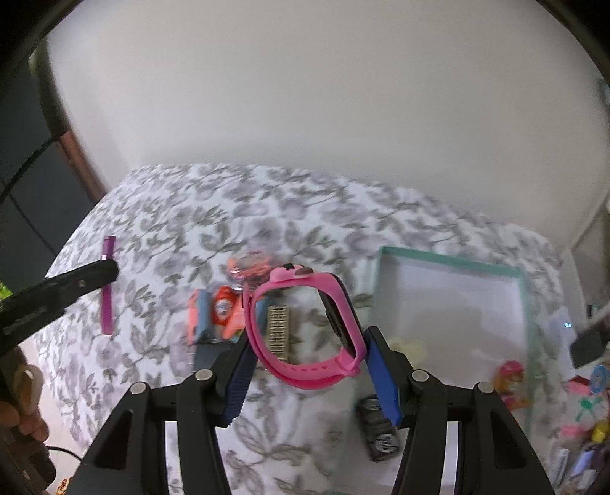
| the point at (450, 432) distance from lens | 17 centimeters |
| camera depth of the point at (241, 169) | 48 centimeters |
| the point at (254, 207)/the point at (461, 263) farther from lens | the point at (254, 207) |
